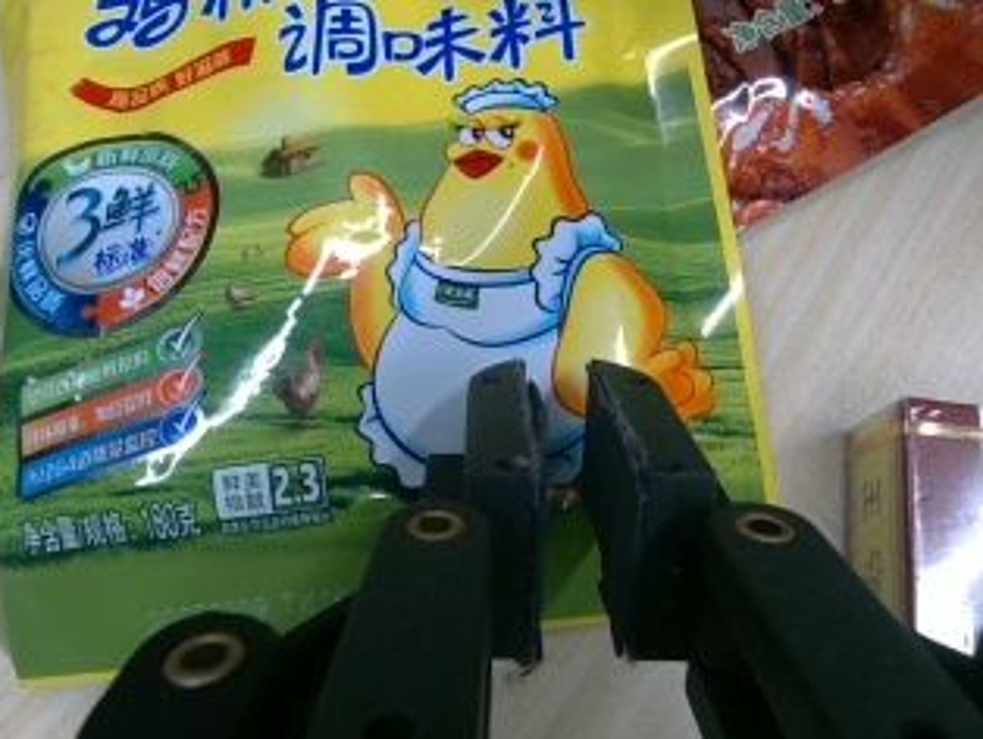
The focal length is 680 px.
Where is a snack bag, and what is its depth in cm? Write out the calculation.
Location: (367, 195)
Endpoints: (4, 341), (749, 341)
Size in pixels = 749 - 4 = 745 px
Physical size: about 13.3 cm
Depth = focal length * physical size / size in pixels = 680 * 13.3 / 745 = 12.1 cm
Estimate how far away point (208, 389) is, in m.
0.112
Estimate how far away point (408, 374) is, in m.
0.110
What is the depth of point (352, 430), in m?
0.109
